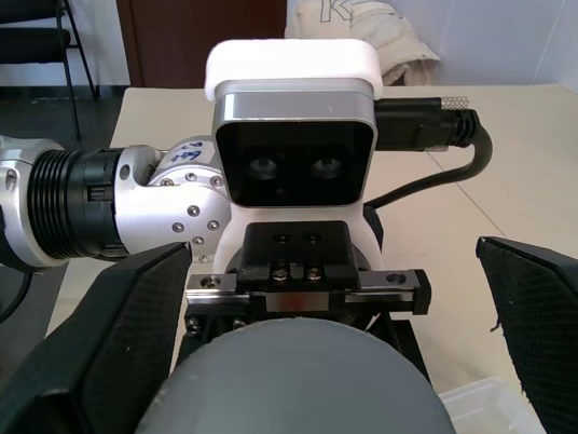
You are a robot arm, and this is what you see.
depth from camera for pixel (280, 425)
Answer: The depth is 63 mm.
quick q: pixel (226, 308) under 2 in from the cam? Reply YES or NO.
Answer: NO
